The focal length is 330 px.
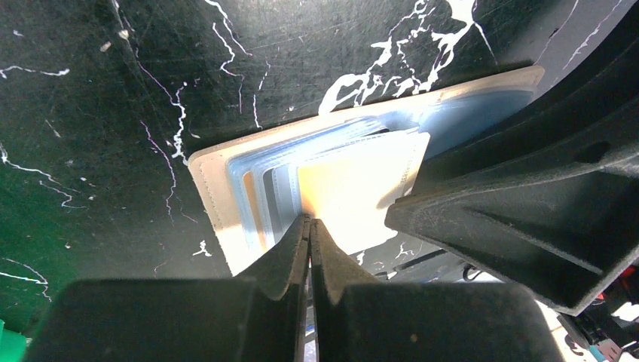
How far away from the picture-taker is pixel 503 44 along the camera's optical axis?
12.9cm

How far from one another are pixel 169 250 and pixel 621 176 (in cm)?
17.5

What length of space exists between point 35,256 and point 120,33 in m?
0.095

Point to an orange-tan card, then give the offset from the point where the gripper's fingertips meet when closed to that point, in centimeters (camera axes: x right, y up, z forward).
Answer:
[354,196], offset (2.2, 1.2, 0.4)

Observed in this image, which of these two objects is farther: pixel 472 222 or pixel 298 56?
pixel 472 222

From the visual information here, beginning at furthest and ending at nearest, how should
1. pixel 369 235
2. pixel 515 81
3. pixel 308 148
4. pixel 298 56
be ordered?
pixel 369 235 > pixel 515 81 > pixel 308 148 > pixel 298 56

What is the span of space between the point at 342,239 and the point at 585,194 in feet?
0.345

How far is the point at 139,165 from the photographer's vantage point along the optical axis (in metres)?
0.106

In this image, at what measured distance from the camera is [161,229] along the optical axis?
0.443 ft

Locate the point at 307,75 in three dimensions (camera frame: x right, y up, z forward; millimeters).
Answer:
(-2, 35, 105)

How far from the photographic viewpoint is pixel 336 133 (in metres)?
0.125

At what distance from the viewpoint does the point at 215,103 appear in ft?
0.328

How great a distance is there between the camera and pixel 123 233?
0.128 meters

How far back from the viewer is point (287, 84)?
105 millimetres

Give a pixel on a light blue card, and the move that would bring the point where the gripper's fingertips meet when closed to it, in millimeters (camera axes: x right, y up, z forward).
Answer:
[475, 121], offset (80, 48, 6)

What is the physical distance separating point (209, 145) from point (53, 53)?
0.048m

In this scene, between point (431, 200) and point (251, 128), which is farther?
point (431, 200)

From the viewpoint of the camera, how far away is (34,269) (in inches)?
4.88

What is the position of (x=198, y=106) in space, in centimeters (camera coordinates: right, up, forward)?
(-3.5, 2.3, 9.8)
